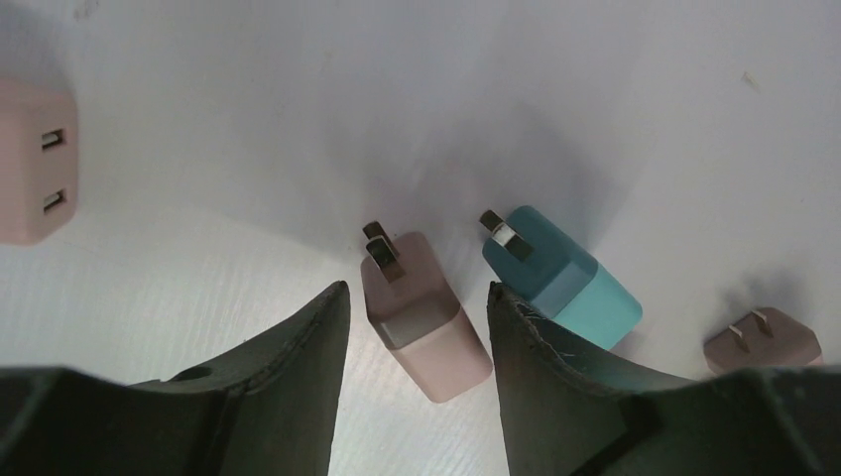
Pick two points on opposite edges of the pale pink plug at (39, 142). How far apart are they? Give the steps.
True size ≈ 4.1 cm
Endpoints: (39, 88), (39, 241)
Apparent size = 241 − 88 = 153 px
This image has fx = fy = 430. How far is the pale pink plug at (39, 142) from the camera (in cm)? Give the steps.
Distance from the camera = focal length × true size ÷ apparent size = 430 × 4.1 ÷ 153 = 11.5 cm
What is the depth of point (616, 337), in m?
0.146
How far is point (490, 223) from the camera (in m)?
0.148
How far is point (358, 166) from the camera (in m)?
0.146
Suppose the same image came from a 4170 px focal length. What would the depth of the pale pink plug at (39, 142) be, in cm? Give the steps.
Distance from the camera = focal length × true size ÷ apparent size = 4170 × 4.1 ÷ 153 = 111.7 cm
